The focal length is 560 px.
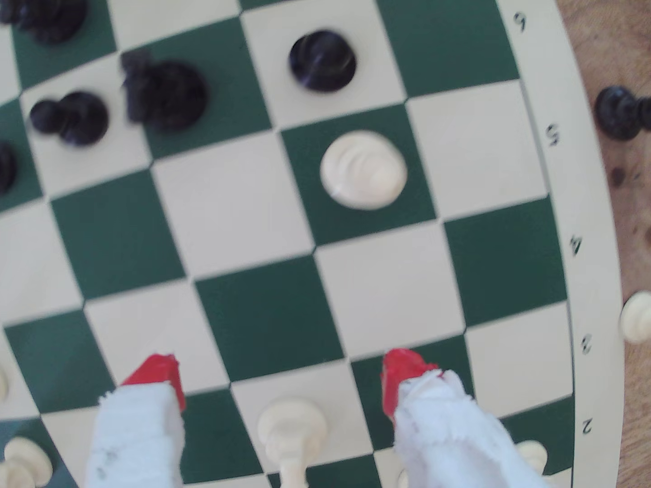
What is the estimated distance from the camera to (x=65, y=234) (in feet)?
0.512

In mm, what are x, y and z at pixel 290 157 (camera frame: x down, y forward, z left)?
(-24, 156, 10)

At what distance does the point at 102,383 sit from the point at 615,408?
18.8cm

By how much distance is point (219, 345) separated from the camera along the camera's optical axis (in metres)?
0.167

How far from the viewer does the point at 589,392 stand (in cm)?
17.8

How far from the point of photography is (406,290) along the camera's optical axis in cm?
16.6

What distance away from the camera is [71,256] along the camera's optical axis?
0.158 meters

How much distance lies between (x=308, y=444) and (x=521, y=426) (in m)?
0.077

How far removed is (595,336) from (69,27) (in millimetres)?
201

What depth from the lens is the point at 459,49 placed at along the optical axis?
15.1 centimetres

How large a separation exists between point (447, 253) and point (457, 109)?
4.3 centimetres

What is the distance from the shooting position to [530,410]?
0.179 meters

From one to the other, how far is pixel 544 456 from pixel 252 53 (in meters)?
0.170

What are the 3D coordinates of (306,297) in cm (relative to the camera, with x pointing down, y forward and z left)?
(1.6, 16.5, 0.6)

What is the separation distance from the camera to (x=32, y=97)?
0.146 meters

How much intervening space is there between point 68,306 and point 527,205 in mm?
148

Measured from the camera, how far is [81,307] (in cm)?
16.1

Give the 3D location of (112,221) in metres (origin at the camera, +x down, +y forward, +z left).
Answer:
(-0.007, 0.156, 0.064)
